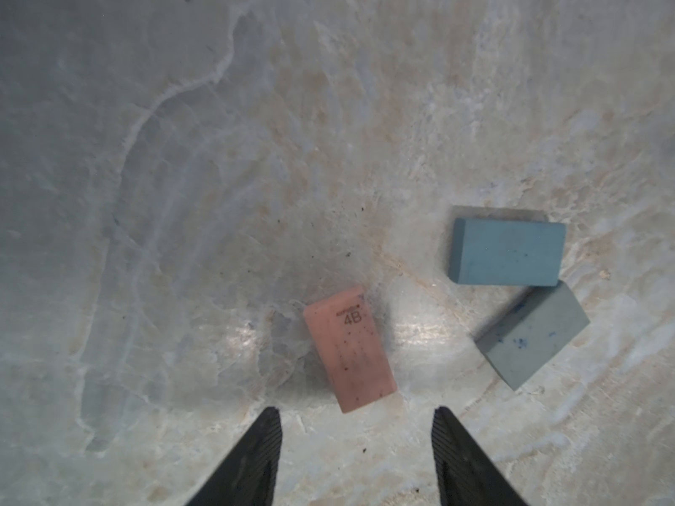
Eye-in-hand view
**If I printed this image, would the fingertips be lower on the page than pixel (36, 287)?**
Yes.

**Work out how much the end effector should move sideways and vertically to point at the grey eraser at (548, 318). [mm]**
Adjust 81mm to the right and 11mm up.

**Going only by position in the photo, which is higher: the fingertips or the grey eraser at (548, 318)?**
In the photo, the grey eraser at (548, 318) appears higher than the fingertips.

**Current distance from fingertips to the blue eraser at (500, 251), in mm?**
The gap is 78mm.

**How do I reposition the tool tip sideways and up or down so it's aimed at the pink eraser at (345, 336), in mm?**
Move 5mm to the left and 13mm up to align with the pink eraser at (345, 336).

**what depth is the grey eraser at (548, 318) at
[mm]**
It's 121mm away.

